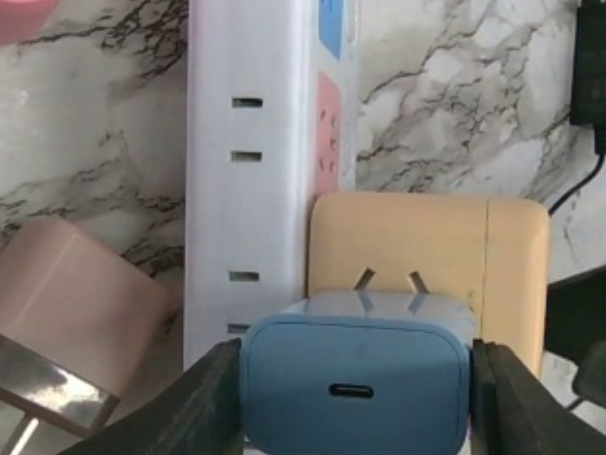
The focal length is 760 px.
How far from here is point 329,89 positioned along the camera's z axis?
20.2cm

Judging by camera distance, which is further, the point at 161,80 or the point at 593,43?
the point at 593,43

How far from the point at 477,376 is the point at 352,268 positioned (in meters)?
0.059

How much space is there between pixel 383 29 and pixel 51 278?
0.541 feet

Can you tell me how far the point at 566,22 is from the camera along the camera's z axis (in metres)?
0.377

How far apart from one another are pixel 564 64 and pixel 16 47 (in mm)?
268

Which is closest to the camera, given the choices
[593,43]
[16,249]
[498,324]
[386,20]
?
[498,324]

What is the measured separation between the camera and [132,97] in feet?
0.763

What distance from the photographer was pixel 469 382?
13.4 centimetres

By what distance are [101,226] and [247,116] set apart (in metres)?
0.068

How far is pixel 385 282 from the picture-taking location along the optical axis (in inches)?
7.06

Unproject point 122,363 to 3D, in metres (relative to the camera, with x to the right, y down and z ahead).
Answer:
(-0.047, 0.036, 0.203)

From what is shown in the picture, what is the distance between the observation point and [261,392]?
142mm

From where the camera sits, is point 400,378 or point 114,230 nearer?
point 400,378

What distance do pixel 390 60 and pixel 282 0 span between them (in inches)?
4.87

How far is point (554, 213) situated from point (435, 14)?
126mm

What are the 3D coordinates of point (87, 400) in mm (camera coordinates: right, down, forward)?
(-54, 44, 197)

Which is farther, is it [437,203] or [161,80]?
[161,80]

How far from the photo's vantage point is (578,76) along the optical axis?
378 mm

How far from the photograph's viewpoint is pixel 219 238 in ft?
0.608

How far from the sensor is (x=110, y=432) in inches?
3.97

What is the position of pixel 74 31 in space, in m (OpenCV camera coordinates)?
(-0.063, -0.054, 0.221)

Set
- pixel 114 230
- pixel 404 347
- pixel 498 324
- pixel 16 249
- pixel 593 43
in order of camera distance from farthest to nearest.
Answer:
pixel 593 43
pixel 114 230
pixel 16 249
pixel 498 324
pixel 404 347
